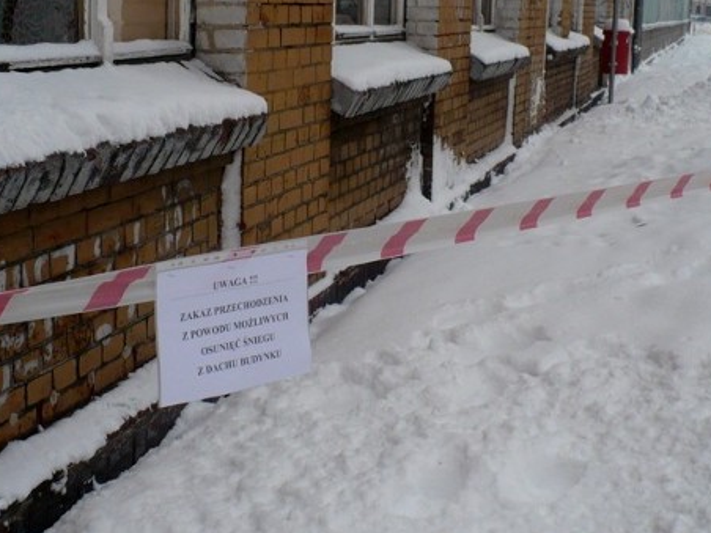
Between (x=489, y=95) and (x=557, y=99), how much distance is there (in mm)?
4978

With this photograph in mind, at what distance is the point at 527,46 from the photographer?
35.0 ft

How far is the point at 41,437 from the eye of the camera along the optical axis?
3.40 meters

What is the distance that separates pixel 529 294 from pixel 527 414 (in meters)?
1.32

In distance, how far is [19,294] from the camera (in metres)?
2.80

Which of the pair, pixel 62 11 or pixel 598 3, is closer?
pixel 62 11

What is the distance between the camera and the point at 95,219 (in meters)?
3.59

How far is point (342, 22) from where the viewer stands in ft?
21.1

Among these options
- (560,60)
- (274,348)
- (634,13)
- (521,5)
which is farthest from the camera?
(634,13)

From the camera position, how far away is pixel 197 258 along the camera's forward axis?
2.96 m

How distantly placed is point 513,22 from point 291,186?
550 cm

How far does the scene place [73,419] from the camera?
141 inches

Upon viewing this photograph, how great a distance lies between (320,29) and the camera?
17.0ft

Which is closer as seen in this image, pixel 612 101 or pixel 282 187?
pixel 282 187

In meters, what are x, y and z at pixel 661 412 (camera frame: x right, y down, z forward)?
(1.04, 0.50, 3.82)

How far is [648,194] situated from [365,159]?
5.58 ft

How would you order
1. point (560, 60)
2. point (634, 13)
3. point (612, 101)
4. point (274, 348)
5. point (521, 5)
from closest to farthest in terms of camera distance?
point (274, 348), point (521, 5), point (560, 60), point (612, 101), point (634, 13)

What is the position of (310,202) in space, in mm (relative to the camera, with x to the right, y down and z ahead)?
(-212, -306, 5353)

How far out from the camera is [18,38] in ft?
11.4

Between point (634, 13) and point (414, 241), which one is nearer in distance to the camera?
point (414, 241)

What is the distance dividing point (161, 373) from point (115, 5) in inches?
65.5

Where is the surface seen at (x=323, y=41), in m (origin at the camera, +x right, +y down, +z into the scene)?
(-0.15, -1.04, 5.23)

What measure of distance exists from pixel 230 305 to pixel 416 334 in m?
1.77
